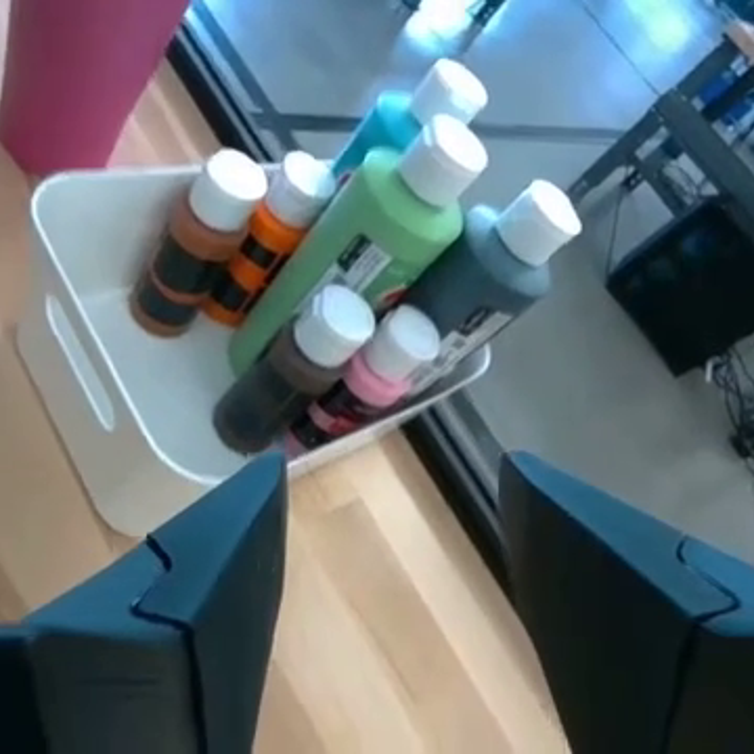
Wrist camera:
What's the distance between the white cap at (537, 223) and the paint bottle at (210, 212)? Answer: 133mm
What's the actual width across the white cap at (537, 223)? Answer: 32mm
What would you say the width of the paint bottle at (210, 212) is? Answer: 29mm
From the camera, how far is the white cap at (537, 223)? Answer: 271mm
